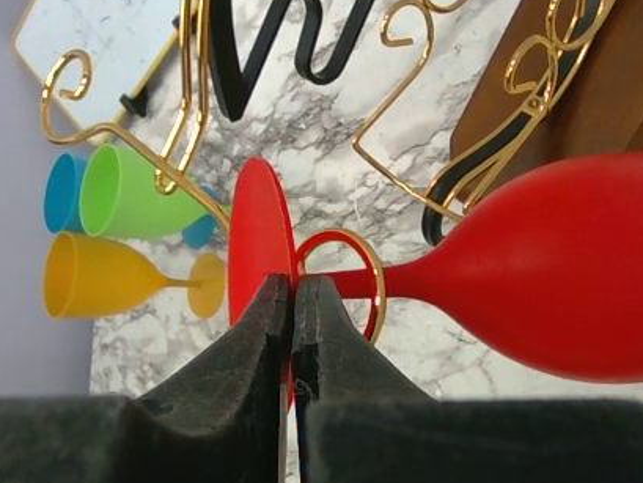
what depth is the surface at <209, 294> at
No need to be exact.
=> 69 cm
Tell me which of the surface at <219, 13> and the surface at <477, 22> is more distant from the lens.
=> the surface at <477, 22>
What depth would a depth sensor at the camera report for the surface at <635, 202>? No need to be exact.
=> 18 cm
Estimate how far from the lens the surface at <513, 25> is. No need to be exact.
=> 43 cm
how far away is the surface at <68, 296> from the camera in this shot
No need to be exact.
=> 62 cm
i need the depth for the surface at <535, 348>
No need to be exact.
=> 19 cm
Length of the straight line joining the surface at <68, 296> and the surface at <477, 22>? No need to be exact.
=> 46 cm
